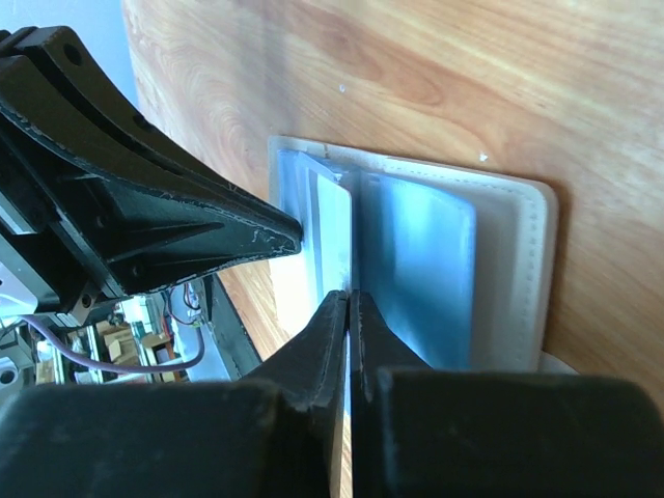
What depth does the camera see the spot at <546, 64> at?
The spot at <546, 64> sits about 87 millimeters away.

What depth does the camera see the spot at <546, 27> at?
The spot at <546, 27> sits about 85 millimeters away.

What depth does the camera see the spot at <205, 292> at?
The spot at <205, 292> sits about 482 millimeters away.

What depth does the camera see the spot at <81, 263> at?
The spot at <81, 263> sits about 187 millimeters away.

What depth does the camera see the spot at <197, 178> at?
The spot at <197, 178> sits about 183 millimeters away.

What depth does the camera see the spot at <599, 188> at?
The spot at <599, 188> sits about 84 millimeters away.

